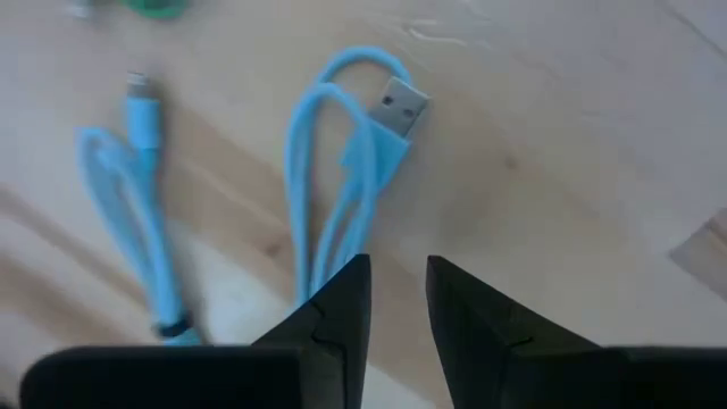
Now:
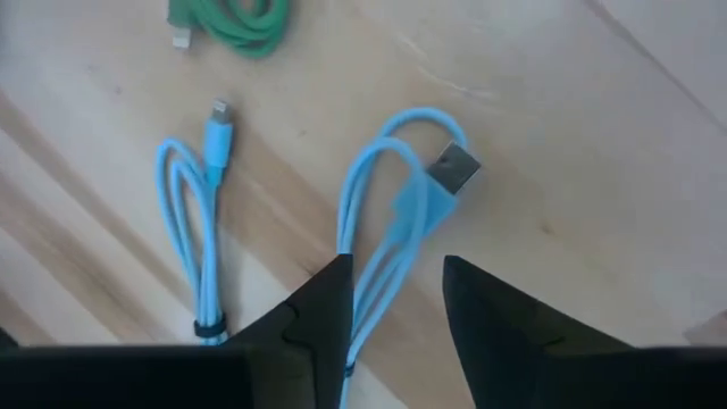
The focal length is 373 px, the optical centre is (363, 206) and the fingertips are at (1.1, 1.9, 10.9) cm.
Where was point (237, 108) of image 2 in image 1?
[160, 80]
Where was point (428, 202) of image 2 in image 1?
[376, 150]
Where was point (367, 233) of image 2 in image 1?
[320, 197]
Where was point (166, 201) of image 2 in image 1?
[98, 196]
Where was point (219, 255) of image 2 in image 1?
[170, 247]
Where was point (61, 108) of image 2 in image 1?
out of view
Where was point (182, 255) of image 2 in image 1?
[127, 252]
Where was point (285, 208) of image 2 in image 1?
[229, 184]
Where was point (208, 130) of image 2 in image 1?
[129, 109]
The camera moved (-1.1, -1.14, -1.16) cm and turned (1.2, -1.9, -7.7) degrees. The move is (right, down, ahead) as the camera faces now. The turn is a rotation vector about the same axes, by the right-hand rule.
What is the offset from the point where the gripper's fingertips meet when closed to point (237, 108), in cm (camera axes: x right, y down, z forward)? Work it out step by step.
Match in image 1: (160, 80)
Lens distortion: small
With the camera's turn undone = (160, 80) rotated by (-1.2, 1.9, 7.7) degrees = (195, 66)
Disparity in x = 195 - 237 = -42 px
Pixels from centre = 195 - 363 = -168 px
Depth = (focal length * move right - pixels from centre * move ahead) / disparity = (373 * (-1.1) - (-168) * (-1.16)) / (-42) = (-410.3 - 194.88) / (-42) = -605.18 / (-42) = 14.4 cm
Right of the camera = (x - centre x) * depth / focal length = (237 - 363) * 14.4 / 373 = -4.9 cm
Down from the camera = (y - centre y) * depth / focal length = (108 - 206) * 14.4 / 373 = -3.8 cm
Offset = (right, down, depth) - fingertips = (-4.9, -3.8, 14.4) - (1.1, 1.9, 10.9) = (-6.0, -5.7, 3.5) cm
Between the fingers? no
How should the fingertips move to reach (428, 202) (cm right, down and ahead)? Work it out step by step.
Match in image 1: (376, 150)
Lens distortion: small
With the camera's turn undone = (376, 150) rotated by (-1.2, 1.9, 7.7) degrees = (395, 161)
Disparity in y = 161 - 202 = -41 px
Pixels from centre = 161 - 206 = -45 px
Depth = (focal length * move down - pixels from centre * move ahead) / disparity = (373 * (-1.14) - (-45) * (-1.16)) / (-41) = (-425.22 - 52.2) / (-41) = -477.42 / (-41) = 11.6 cm
Right of the camera = (x - centre x) * depth / focal length = (428 - 363) * 11.6 / 373 = 2.0 cm
Down from the camera = (y - centre y) * depth / focal length = (202 - 206) * 11.6 / 373 = -0.1 cm
Offset = (right, down, depth) - fingertips = (2.0, -0.1, 11.6) - (1.1, 1.9, 10.9) = (0.9, -2.0, 0.7) cm
Between the fingers? maybe
